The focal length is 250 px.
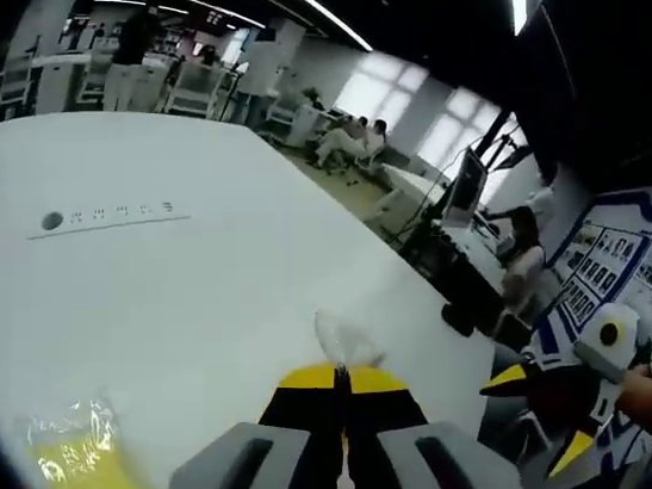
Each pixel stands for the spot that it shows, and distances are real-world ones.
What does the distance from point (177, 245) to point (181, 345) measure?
15.5cm

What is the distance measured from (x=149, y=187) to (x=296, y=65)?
6540 mm

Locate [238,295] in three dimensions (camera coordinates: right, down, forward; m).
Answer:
(-0.112, 0.065, 0.308)

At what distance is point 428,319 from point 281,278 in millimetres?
305

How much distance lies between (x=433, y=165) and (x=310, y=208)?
14.000 feet

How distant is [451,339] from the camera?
1.453 ft

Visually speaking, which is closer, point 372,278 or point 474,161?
point 372,278

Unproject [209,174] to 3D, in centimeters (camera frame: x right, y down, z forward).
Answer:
(-26.1, -15.4, 50.6)

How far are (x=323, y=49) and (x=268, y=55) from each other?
340.9 cm

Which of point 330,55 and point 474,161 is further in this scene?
point 330,55

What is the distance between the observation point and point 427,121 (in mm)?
4045

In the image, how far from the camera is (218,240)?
1.206ft

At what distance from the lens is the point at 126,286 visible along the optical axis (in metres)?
0.223

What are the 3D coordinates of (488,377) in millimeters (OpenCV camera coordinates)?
(328, 275, 387)

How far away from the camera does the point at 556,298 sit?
114.0 centimetres

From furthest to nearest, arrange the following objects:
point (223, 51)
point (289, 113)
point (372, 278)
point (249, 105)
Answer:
1. point (223, 51)
2. point (289, 113)
3. point (249, 105)
4. point (372, 278)

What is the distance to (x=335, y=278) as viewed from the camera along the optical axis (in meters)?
0.436

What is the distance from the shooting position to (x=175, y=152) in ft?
1.696

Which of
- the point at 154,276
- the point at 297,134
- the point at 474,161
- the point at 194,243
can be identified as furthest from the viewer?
the point at 297,134

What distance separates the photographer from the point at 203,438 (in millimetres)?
152

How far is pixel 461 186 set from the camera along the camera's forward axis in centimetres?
66.2

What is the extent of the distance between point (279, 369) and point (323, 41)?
6794 mm

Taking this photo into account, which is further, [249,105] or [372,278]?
[249,105]
